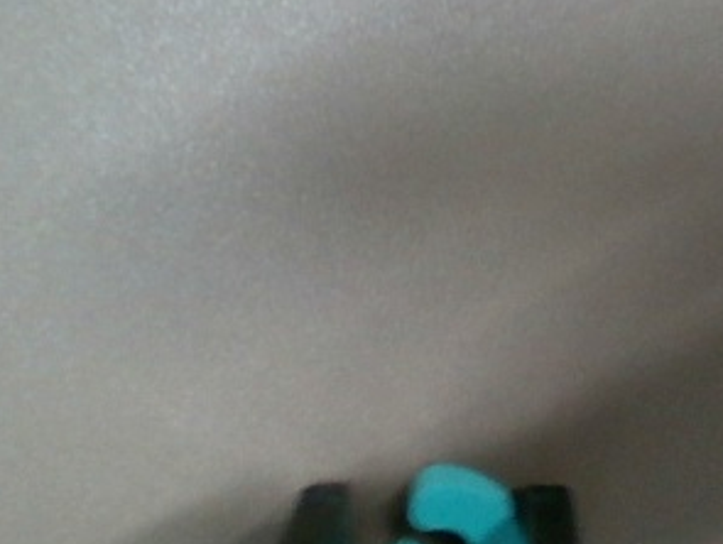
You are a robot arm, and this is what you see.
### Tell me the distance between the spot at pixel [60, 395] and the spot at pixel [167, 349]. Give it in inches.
0.8 in.

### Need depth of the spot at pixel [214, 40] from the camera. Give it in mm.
151 mm.

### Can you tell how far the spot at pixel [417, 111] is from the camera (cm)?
14.9 cm.

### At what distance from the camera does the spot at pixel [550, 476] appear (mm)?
159 mm.

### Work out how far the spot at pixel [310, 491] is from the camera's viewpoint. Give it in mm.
163 mm.

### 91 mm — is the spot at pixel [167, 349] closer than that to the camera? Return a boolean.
False

